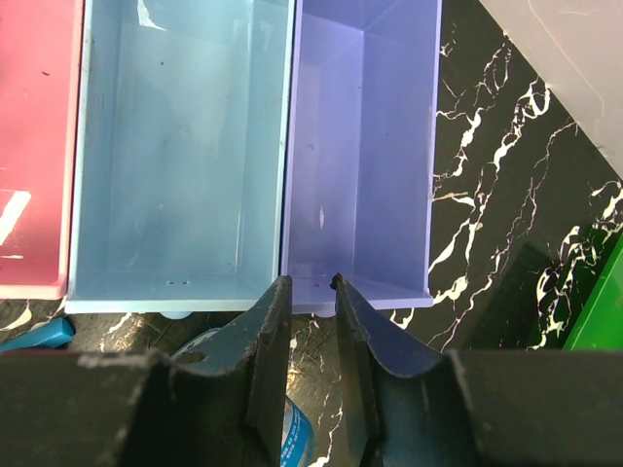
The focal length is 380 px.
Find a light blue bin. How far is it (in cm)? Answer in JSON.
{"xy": [185, 87], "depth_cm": 20.5}
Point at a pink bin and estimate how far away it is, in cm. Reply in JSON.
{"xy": [40, 29], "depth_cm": 17.9}
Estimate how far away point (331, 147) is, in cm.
23.8
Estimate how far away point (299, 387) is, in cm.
23.6
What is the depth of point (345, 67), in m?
0.240
